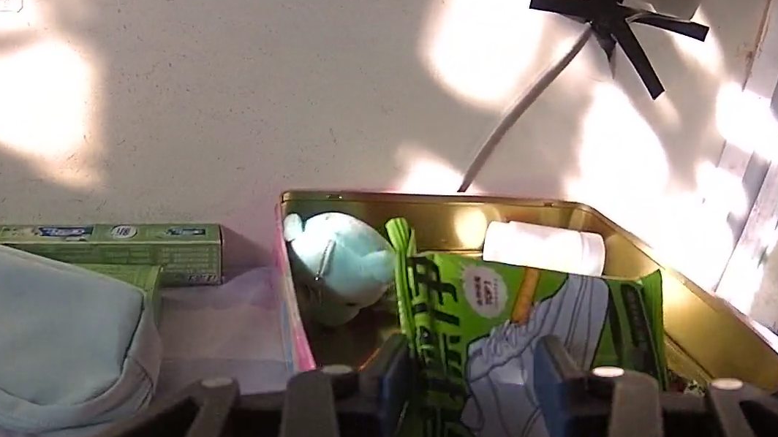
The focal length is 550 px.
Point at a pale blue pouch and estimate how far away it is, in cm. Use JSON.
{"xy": [24, 329], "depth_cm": 23.0}
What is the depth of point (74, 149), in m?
0.323
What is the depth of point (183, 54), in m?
0.333
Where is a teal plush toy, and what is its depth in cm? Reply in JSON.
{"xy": [338, 264], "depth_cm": 33.0}
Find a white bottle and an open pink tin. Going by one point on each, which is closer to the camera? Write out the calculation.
White bottle: at (543, 249), depth ≈ 48.0 cm
Open pink tin: at (704, 308), depth ≈ 40.2 cm
Comparison: 40.2 < 48.0
Closer to the camera: open pink tin
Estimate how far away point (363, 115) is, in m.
0.421
